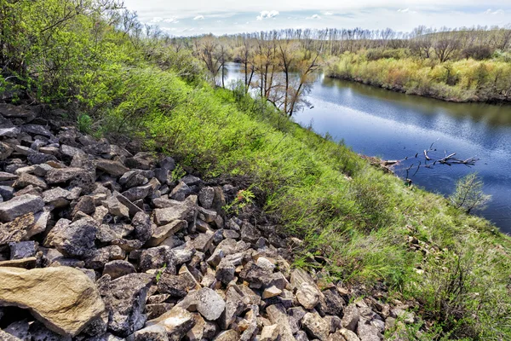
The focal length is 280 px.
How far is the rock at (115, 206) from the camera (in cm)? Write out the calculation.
Edges: (106, 198), (128, 217)
Physical size ~ 23.5 cm
Size in pixels = sqrt((128 - 106)**2 + (217 - 198)**2) = 29 px
Distance from the camera = focal length * physical size / size in pixels = 280 * 23.5 / 29 = 226.9 cm
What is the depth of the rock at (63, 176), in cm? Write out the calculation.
Edges: (46, 174), (86, 171)
Physical size ~ 33.0 cm
Size in pixels = sqrt((86 - 46)**2 + (174 - 171)**2) = 40 px
Distance from the camera = focal length * physical size / size in pixels = 280 * 33.0 / 40 = 231.0 cm
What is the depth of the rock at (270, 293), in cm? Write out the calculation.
Edges: (262, 297), (282, 290)
Physical size ~ 18.0 cm
Size in pixels = sqrt((282 - 262)**2 + (297 - 290)**2) = 21 px
Distance from the camera = focal length * physical size / size in pixels = 280 * 18.0 / 21 = 240.0 cm
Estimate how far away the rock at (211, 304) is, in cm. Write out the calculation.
Edges: (209, 288), (209, 320)
Physical size ~ 22.1 cm
Size in pixels = 320 - 288 = 32 px
Distance from the camera = focal length * physical size / size in pixels = 280 * 22.1 / 32 = 193.4 cm
